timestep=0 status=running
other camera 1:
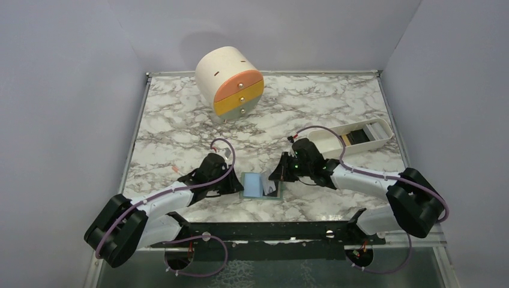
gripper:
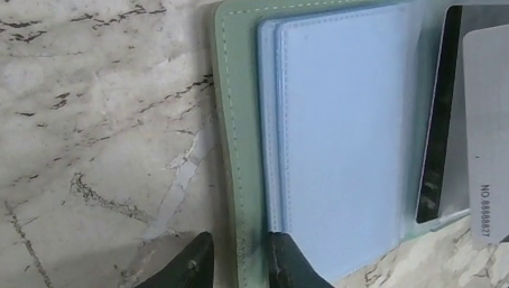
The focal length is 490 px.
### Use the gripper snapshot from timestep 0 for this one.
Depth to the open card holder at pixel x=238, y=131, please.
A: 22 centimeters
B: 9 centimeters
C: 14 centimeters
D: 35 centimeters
C: 14 centimeters

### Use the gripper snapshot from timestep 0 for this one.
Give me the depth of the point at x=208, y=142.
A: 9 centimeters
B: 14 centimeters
B: 14 centimeters

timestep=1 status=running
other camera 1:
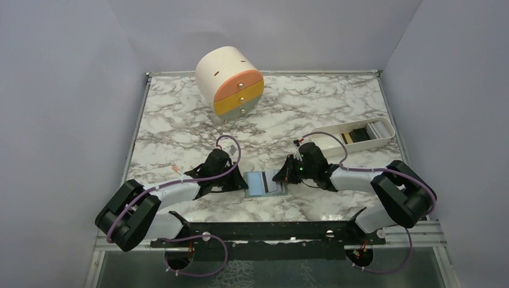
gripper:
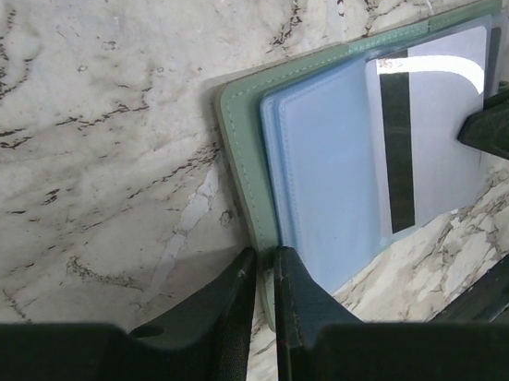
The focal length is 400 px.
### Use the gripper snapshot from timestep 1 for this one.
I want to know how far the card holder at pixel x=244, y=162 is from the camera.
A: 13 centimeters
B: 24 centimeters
A: 13 centimeters

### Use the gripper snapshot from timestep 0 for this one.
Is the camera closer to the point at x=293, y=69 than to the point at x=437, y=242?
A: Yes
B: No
A: Yes

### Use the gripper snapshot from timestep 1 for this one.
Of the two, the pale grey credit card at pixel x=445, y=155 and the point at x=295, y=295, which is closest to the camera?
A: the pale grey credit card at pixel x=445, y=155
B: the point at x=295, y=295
B: the point at x=295, y=295

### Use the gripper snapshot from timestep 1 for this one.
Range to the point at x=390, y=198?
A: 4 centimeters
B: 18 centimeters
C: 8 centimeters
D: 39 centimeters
B: 18 centimeters

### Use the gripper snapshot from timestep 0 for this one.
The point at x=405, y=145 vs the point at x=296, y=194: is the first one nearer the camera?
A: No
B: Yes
A: No

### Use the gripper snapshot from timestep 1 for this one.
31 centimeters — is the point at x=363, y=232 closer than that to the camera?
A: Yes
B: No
A: Yes

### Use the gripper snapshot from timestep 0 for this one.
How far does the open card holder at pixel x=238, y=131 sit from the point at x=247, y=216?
3 centimeters.

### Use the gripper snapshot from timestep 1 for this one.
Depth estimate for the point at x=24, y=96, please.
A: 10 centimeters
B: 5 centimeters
A: 10 centimeters

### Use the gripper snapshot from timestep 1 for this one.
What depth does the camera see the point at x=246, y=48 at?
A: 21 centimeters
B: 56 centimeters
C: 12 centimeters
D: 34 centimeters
C: 12 centimeters

